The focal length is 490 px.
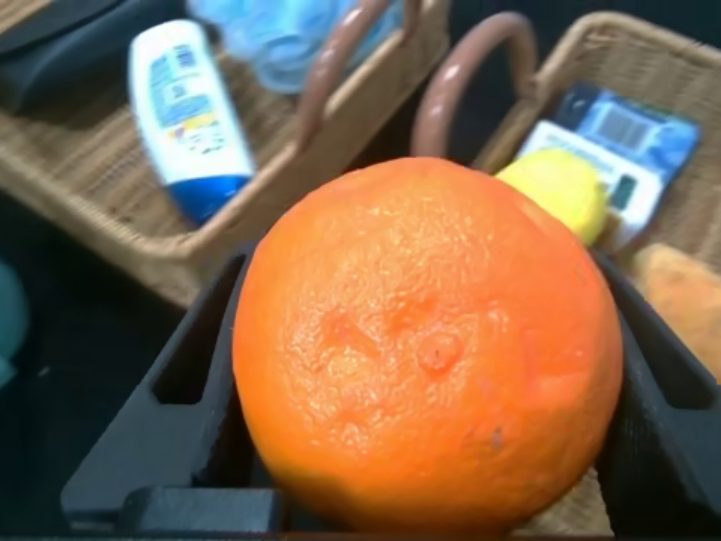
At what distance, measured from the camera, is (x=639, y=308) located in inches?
3.85

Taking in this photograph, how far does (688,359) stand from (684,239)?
0.859 ft

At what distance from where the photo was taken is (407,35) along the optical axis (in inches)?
11.58

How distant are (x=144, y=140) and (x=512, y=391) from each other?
0.31 metres

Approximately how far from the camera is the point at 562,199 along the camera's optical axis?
221mm

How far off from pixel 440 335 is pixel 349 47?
187 millimetres

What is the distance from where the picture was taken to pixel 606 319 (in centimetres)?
7.8

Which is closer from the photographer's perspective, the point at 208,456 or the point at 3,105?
the point at 208,456

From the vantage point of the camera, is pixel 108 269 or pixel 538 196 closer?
pixel 538 196

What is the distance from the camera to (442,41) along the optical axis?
0.37 metres

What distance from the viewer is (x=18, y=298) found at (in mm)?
276

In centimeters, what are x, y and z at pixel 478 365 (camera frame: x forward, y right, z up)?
(6.8, 1.7, -1.3)

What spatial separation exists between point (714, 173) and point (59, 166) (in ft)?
1.46

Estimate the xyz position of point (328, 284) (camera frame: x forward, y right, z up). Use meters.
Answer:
(0.074, -0.005, -0.002)

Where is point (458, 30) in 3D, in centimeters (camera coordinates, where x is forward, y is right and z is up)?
(40.5, 8.2, 20.0)

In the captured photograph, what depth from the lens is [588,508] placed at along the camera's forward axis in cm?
23.1

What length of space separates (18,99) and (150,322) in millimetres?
170

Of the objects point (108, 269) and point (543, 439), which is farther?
point (108, 269)

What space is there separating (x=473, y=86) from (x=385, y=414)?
351 millimetres

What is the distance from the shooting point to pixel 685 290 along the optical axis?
0.716 feet

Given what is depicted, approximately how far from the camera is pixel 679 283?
8.62 inches

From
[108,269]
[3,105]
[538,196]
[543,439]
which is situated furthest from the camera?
[3,105]

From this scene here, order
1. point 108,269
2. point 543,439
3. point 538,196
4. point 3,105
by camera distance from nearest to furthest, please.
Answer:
1. point 543,439
2. point 538,196
3. point 108,269
4. point 3,105
